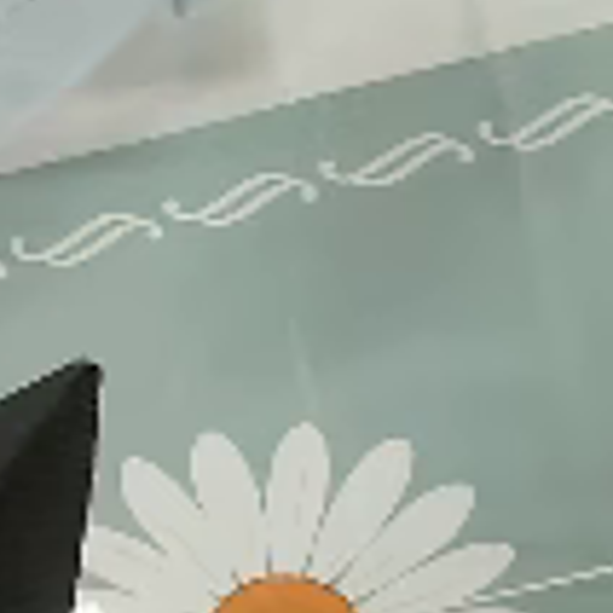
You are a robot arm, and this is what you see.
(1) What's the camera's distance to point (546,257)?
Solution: 12.0 in
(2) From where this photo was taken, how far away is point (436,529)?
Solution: 13.2 in
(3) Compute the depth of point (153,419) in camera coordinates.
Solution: 12.7 in
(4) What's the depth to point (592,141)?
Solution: 11.6 in
